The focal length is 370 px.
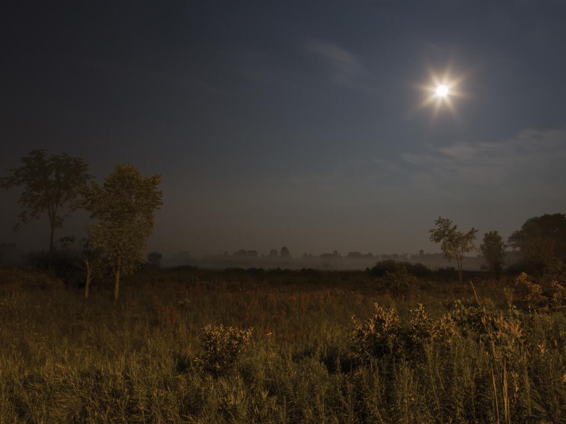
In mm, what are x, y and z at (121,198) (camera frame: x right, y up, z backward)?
(-6043, 498, -13750)

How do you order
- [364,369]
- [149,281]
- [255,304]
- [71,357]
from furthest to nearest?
1. [149,281]
2. [255,304]
3. [71,357]
4. [364,369]

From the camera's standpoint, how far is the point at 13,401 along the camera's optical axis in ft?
16.0

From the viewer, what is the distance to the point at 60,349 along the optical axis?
24.5ft

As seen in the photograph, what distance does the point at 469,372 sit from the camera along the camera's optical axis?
4316 mm

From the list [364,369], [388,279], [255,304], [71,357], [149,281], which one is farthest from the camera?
[149,281]

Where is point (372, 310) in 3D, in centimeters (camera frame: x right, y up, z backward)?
(282, -311, -1155)

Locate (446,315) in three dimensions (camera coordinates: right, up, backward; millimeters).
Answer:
(3240, -2064, -7280)

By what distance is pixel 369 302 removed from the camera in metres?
13.8

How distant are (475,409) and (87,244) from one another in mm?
16322

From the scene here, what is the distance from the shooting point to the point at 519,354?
12.7ft

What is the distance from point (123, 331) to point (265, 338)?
12.4 feet

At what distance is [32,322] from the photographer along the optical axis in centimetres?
1018

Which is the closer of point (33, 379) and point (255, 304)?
point (33, 379)

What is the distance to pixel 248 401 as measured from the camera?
14.1 ft

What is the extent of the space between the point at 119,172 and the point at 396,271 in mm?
13009

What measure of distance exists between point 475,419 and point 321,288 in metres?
17.4

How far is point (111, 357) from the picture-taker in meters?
7.18

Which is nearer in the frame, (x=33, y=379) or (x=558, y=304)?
(x=33, y=379)

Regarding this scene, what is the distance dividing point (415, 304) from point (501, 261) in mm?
60350

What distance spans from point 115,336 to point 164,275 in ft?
58.7

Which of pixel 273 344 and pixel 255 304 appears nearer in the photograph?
pixel 273 344

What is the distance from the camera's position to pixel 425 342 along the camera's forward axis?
5.32 meters
